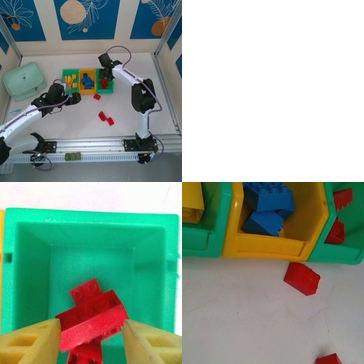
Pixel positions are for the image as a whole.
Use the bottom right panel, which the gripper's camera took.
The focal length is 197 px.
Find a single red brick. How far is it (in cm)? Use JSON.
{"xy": [302, 277], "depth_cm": 27.8}
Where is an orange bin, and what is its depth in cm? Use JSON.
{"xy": [258, 248], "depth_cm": 22.4}
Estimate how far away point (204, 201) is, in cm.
21.2
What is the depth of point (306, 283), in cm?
27.9
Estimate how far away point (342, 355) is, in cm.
32.4
